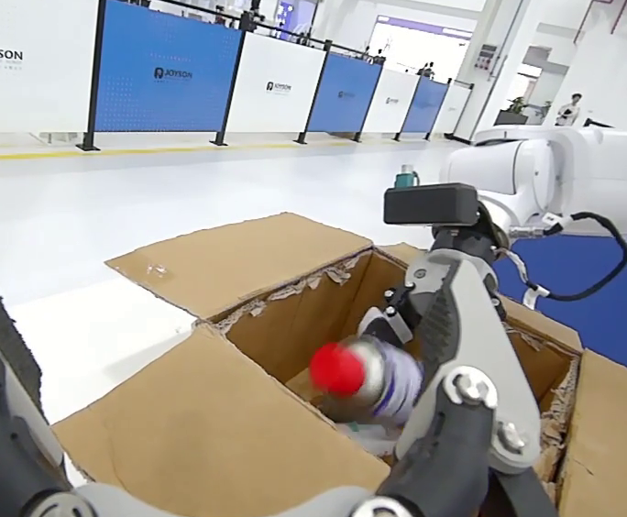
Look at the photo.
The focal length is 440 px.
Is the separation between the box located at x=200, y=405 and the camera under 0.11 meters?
No
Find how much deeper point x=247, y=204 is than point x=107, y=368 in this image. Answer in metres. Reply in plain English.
It's 2.56 meters farther away.
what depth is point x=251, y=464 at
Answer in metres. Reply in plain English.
Maybe 0.23 meters.
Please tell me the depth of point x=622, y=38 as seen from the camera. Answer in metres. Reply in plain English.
I'd estimate 9.64 meters.
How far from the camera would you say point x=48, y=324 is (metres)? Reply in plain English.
Close to 0.47 meters.
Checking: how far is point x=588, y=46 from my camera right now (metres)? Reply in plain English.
That's 9.89 meters.
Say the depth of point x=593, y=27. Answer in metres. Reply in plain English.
Its depth is about 9.81 meters.
